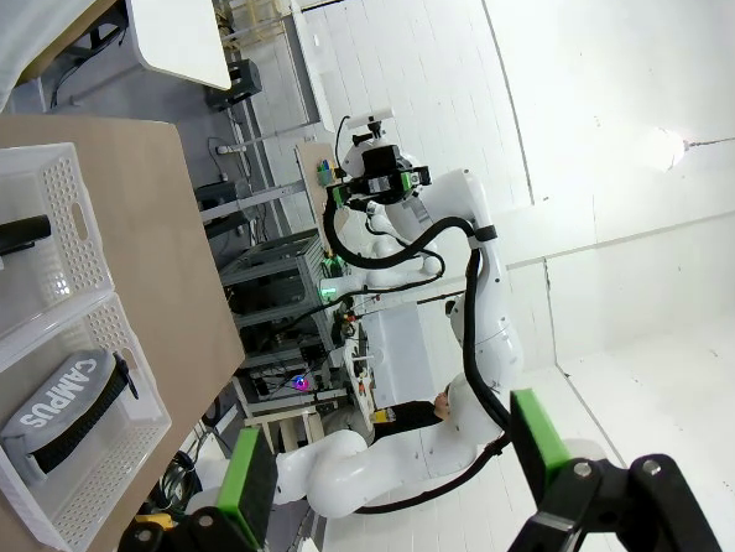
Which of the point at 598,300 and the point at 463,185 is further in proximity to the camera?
the point at 598,300

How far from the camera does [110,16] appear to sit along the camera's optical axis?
4.557 feet

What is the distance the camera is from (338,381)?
2881 mm

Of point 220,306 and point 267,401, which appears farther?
point 267,401

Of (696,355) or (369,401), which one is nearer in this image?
(369,401)

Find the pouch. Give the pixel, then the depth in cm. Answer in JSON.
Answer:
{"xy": [62, 406], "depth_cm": 41.8}

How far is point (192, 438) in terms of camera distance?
3.162 ft

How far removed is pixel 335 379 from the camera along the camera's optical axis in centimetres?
290.0

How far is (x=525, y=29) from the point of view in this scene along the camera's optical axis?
3187 millimetres

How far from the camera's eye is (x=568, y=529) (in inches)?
3.00

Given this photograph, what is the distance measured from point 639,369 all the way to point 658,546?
163.30 inches

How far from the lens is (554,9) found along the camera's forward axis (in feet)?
10.139

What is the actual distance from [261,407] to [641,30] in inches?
172.25

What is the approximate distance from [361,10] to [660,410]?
13.097 ft

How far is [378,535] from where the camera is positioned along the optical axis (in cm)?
256.0

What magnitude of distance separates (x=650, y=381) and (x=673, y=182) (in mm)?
1800

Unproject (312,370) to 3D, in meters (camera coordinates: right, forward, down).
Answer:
(-0.364, 2.900, 0.622)

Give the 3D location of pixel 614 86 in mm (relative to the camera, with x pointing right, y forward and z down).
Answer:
(2098, 3206, -1647)
